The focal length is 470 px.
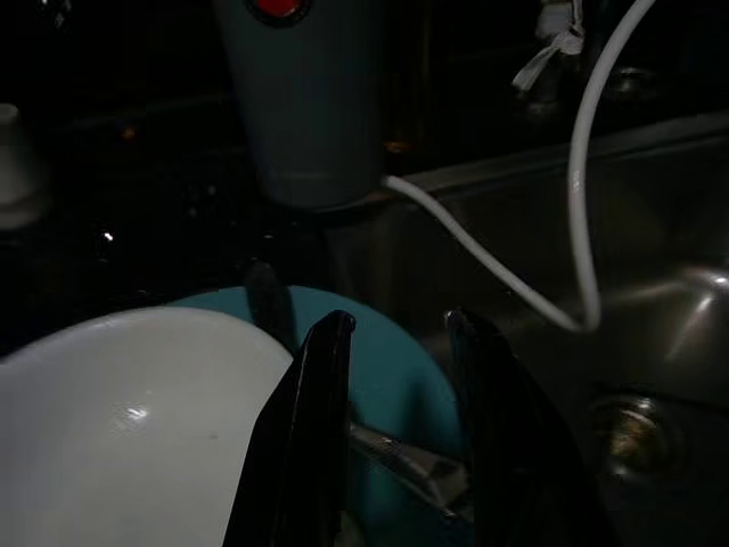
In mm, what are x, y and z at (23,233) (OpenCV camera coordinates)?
(-270, -28, 357)

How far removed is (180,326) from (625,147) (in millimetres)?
419

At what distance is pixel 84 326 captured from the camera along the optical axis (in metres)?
0.181

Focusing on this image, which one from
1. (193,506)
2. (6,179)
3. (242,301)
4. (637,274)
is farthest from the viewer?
(637,274)

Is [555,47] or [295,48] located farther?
[555,47]

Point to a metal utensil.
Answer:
(403,462)

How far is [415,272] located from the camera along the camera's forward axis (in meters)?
0.413

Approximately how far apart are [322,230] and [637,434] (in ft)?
1.118

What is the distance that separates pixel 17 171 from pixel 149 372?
0.259 meters

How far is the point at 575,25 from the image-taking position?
1.296 feet

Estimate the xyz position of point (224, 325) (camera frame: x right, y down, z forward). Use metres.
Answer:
(-0.056, 0.022, 0.179)

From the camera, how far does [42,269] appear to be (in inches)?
12.49

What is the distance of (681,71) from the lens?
0.498 metres

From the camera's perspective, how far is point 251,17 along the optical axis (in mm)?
279

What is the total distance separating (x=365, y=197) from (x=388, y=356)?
0.598ft

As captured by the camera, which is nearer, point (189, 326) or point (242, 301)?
point (189, 326)

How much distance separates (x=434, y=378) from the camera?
0.206 m

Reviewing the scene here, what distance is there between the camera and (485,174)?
0.409 meters
